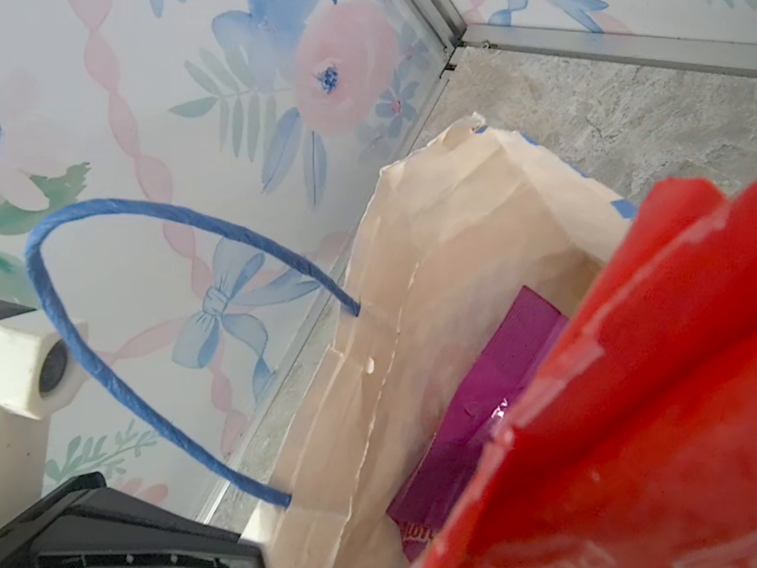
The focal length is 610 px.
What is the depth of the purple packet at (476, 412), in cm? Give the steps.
Real span ≈ 13.1 cm
Opposite edges: (400, 536), (546, 300)
Span in the image = √((546 - 400)² + (536 - 300)²) = 278 px
Distance from the camera = focal length × real span / span in the image = 610 × 13.1 / 278 = 28.7 cm
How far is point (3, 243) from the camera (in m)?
0.489
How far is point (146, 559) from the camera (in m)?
0.217
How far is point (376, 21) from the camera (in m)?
0.684
